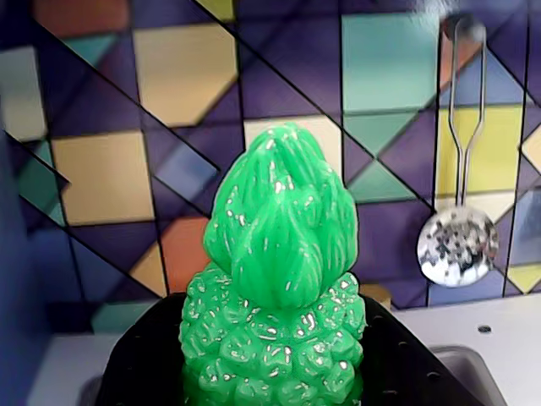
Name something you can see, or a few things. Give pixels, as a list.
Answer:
- green pineapple [275,287]

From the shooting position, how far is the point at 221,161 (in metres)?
0.34

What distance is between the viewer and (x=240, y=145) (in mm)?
342
